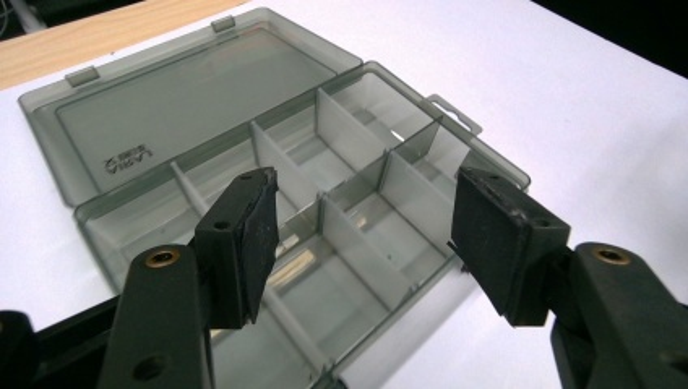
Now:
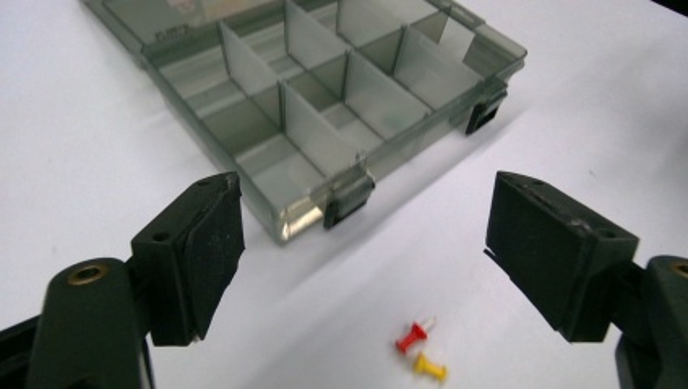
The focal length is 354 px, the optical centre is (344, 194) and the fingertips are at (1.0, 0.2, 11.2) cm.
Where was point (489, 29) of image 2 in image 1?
[486, 145]
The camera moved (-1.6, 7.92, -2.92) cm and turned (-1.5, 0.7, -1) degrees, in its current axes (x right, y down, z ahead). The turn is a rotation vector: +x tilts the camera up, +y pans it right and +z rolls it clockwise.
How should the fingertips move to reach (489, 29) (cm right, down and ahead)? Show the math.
Match in image 1: (486, 145)
Lens distortion: small
Without the rotation = (486, 145) rotated by (1.5, -0.7, 1) degrees = (482, 138)
Parallax in y = 138 − 29 = 109 px
Pixels from centre = 138 − 194 = -56 px
Depth = (focal length × move down − pixels from centre × move ahead) / parallax = (354 × 7.92 − (-56) × (-2.92)) / 109 = (2803.68 − 163.52) / 109 = 2640.16 / 109 = 24.2 cm
Right of the camera = (x − centre x) × depth / focal length = (489 − 344) × 24.2 / 354 = 9.9 cm
Down from the camera = (y − centre y) × depth / focal length = (29 − 194) × 24.2 / 354 = -11.3 cm
From the fingertips = (right, down, depth) − fingertips = (9.9, -11.3, 24.2) − (1.0, 0.2, 11.2) = (8.9, -11.5, 13.0) cm
Between the fingers? no
